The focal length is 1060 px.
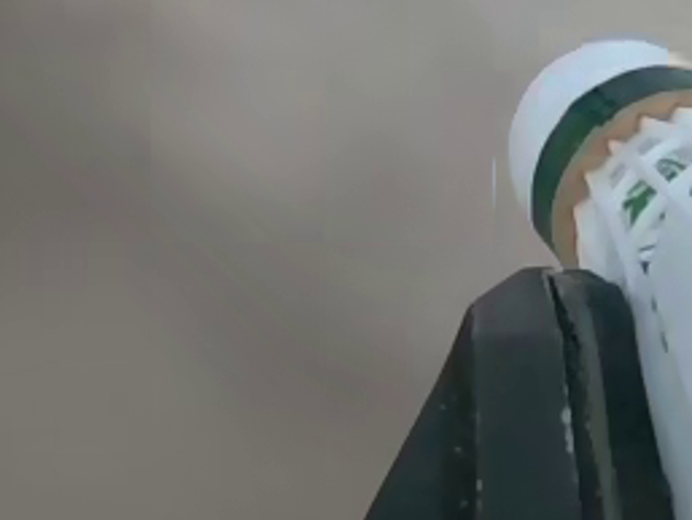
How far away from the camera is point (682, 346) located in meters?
0.072

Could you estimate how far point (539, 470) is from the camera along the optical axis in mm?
63

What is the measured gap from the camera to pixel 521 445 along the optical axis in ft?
0.212

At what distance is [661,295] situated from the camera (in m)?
0.078

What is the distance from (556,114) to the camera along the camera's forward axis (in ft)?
0.356

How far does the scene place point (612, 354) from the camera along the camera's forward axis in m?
0.072
